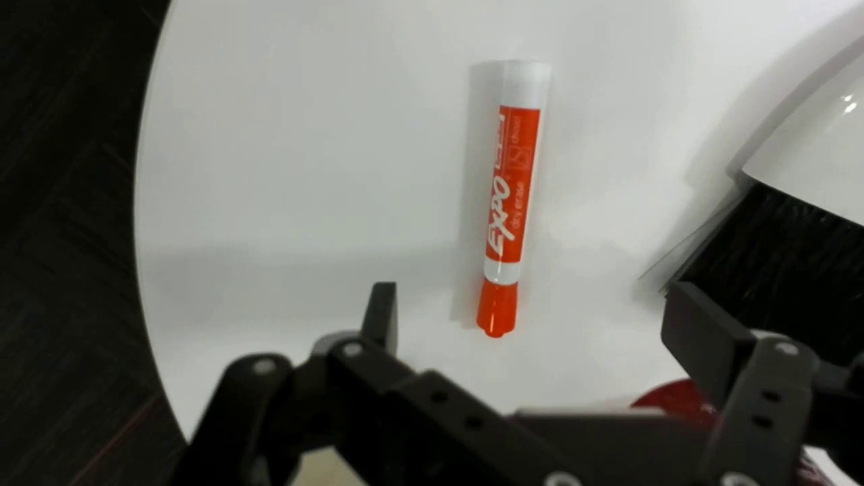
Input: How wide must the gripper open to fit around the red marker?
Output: 1.6 cm
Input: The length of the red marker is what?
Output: 11.8 cm
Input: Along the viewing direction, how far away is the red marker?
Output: 19.5 cm
